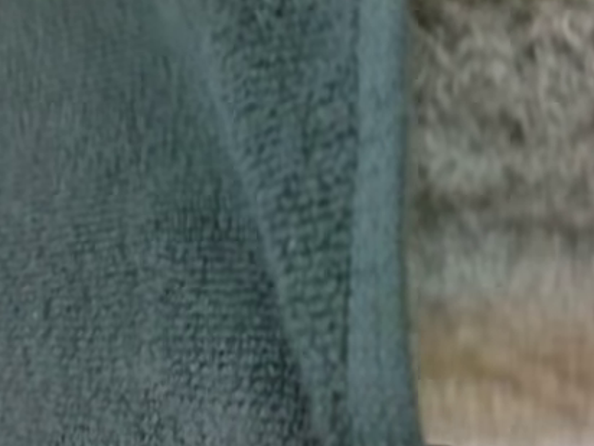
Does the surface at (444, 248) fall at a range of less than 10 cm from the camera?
no
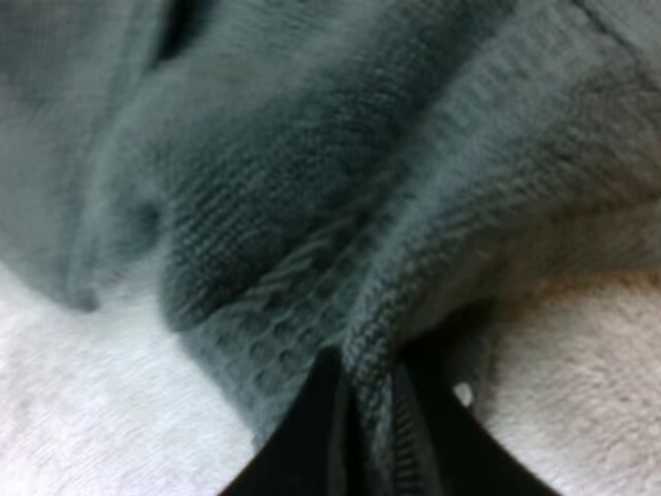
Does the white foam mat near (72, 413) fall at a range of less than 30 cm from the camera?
yes
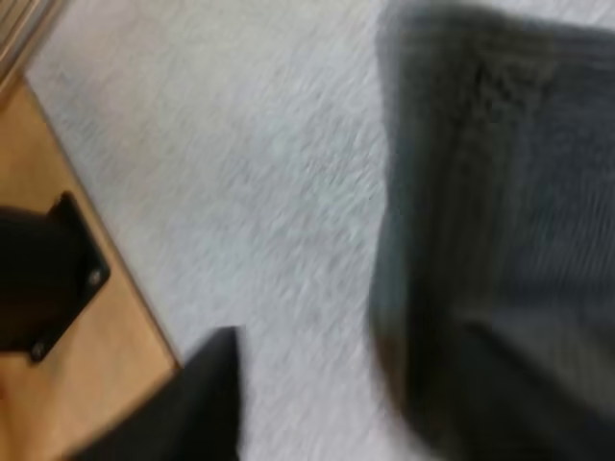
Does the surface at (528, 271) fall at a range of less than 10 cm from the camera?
no
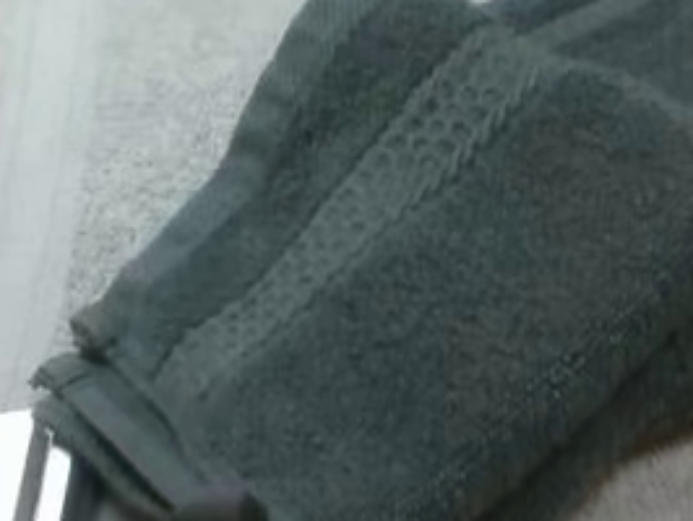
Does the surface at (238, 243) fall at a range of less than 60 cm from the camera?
yes
